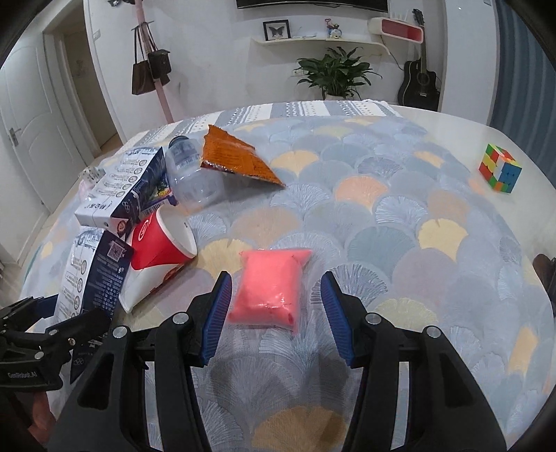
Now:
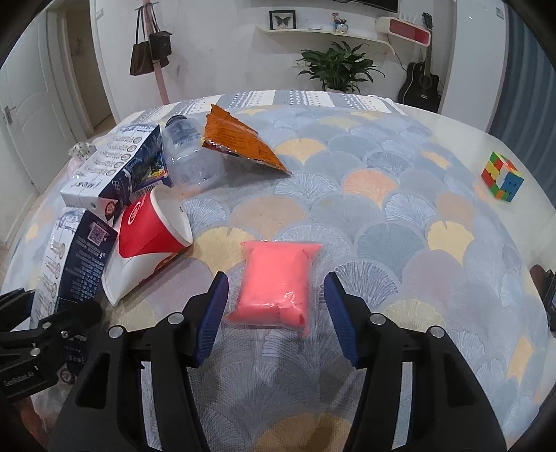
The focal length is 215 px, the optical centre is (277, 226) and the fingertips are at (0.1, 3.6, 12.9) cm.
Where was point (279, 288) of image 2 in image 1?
[272, 291]
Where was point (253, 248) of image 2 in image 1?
[248, 256]
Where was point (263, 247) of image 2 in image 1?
[256, 255]
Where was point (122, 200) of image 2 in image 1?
[132, 218]
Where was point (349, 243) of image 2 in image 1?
[340, 247]
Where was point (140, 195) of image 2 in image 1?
[148, 213]
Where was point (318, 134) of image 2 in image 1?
[312, 145]
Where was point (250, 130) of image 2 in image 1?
[247, 147]
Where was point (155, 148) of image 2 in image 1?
[160, 169]
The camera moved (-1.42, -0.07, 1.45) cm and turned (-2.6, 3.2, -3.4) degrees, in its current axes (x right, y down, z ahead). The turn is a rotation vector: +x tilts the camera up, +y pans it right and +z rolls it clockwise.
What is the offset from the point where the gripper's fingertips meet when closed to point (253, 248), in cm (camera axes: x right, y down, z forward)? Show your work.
In image 1: (248, 256)
Lens distortion: small
Without the rotation = (248, 256) rotated by (2.6, -3.2, 3.4) degrees = (234, 244)
Parallax in x = 234 - 253 = -19 px
Pixels from centre = 234 - 277 = -43 px
Depth = (focal length · move right - pixels from centre · move ahead) / parallax = (215 · (-1.42) - (-43) · 1.45) / (-19) = (-305.3 - (-62.35)) / (-19) = -242.95 / (-19) = 12.8 cm
Right of the camera = (x - centre x) · depth / focal length = (253 - 277) · 12.8 / 215 = -1.4 cm
Down from the camera = (y - centre y) · depth / focal length = (248 - 226) · 12.8 / 215 = 1.3 cm
From the fingertips = (right, down, depth) - fingertips = (-1.4, 1.3, 12.8) - (0.1, 3.6, 12.9) = (-1.5, -2.3, -0.1) cm
Between the fingers? no
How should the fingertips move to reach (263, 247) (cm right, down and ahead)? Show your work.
In image 1: (256, 255)
Lens distortion: small
Without the rotation = (256, 255) rotated by (2.6, -3.2, 3.4) degrees = (243, 244)
Parallax in x = 243 - 263 = -20 px
Pixels from centre = 243 - 277 = -34 px
Depth = (focal length · move right - pixels from centre · move ahead) / parallax = (215 · (-1.42) - (-34) · 1.45) / (-20) = (-305.3 - (-49.3)) / (-20) = -256 / (-20) = 12.8 cm
Right of the camera = (x - centre x) · depth / focal length = (263 - 277) · 12.8 / 215 = -0.8 cm
Down from the camera = (y - centre y) · depth / focal length = (247 - 226) · 12.8 / 215 = 1.3 cm
From the fingertips = (right, down, depth) - fingertips = (-0.8, 1.3, 12.8) - (0.1, 3.6, 12.9) = (-0.9, -2.3, -0.1) cm
Between the fingers? no
